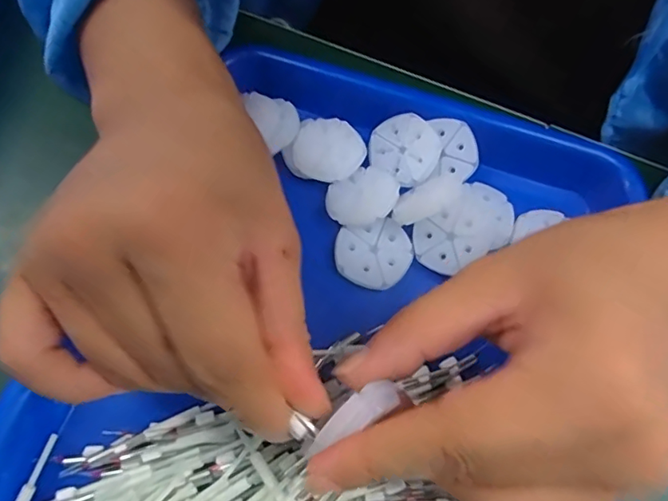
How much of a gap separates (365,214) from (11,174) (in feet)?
0.671

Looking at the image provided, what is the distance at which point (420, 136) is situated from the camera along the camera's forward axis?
28.0 centimetres

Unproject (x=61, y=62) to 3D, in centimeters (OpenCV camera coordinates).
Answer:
(-13.2, -9.2, 25.1)

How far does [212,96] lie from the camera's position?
19.5 cm

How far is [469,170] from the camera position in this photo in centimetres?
27.9

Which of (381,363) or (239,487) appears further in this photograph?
(239,487)

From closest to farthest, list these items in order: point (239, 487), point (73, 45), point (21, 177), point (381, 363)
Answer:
point (381, 363) → point (239, 487) → point (73, 45) → point (21, 177)

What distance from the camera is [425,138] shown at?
0.279 m

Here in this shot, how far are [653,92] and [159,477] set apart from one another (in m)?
0.309

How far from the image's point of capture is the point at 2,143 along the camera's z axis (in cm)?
30.7

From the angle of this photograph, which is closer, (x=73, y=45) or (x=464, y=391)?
(x=464, y=391)

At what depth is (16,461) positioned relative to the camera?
0.221 meters

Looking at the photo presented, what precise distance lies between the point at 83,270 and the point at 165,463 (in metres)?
0.110

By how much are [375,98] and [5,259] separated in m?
0.221

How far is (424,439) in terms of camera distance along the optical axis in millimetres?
149

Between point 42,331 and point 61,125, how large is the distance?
0.181m

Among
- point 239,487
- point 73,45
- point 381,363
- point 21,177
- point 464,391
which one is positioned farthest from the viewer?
point 21,177

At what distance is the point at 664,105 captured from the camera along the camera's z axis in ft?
0.943

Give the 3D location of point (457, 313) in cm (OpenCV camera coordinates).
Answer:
(4.2, 2.1, 17.7)

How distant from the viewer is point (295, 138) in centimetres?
28.5

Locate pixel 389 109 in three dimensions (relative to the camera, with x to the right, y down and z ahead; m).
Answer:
(0.033, -0.084, 0.308)

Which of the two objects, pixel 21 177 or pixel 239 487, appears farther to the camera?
pixel 21 177

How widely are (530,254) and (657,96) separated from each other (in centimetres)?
16.8
